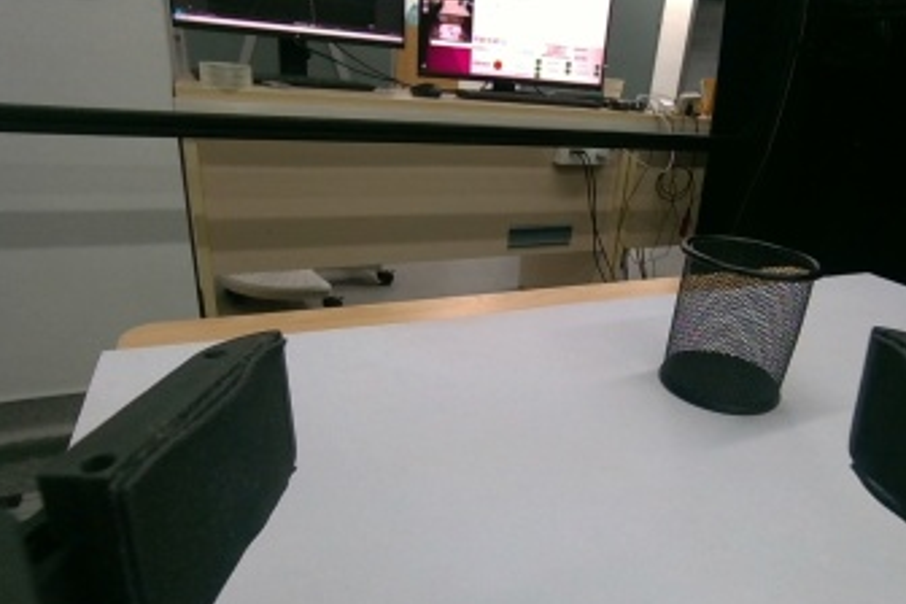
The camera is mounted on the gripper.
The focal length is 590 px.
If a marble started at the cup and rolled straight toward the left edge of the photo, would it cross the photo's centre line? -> yes
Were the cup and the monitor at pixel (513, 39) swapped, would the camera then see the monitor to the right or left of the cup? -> right
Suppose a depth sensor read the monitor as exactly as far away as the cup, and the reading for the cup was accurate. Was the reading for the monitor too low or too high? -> too low
